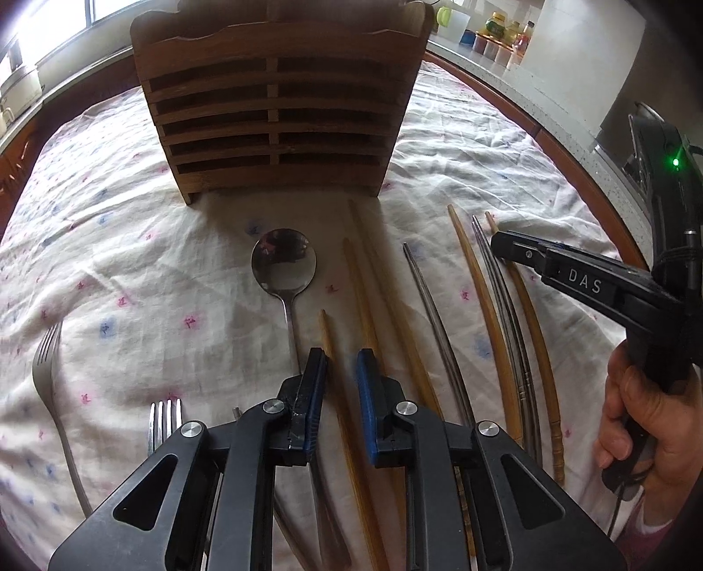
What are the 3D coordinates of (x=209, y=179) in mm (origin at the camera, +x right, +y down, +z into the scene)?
(-83, -71, 152)

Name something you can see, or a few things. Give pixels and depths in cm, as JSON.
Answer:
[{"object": "wooden utensil holder", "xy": [276, 110], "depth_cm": 11.9}, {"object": "forks", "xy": [164, 417], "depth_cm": 10.1}, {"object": "tablecloth", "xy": [131, 263], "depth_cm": 13.5}, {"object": "metal chopsticks", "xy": [505, 307], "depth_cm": 15.4}, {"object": "short bamboo chopstick", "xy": [338, 395], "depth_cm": 12.0}, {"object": "spoon", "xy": [284, 268], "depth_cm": 13.9}]

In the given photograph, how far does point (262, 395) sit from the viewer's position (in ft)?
0.38

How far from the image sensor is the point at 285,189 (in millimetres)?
175

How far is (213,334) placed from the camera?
0.12 meters

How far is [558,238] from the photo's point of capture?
0.646ft

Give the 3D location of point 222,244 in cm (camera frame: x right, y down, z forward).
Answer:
(-6.8, -2.6, 14.9)

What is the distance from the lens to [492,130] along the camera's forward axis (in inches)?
11.34

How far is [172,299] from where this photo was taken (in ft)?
0.43

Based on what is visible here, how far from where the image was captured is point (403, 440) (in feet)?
0.22

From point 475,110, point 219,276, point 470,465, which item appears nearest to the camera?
point 470,465

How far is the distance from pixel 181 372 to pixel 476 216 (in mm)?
225

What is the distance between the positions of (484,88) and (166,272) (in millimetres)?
657

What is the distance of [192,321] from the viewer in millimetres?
126

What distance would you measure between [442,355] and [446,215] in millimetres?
107

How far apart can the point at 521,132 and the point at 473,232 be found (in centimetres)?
31.9

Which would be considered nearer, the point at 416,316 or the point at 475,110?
the point at 416,316

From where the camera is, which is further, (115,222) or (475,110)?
(475,110)
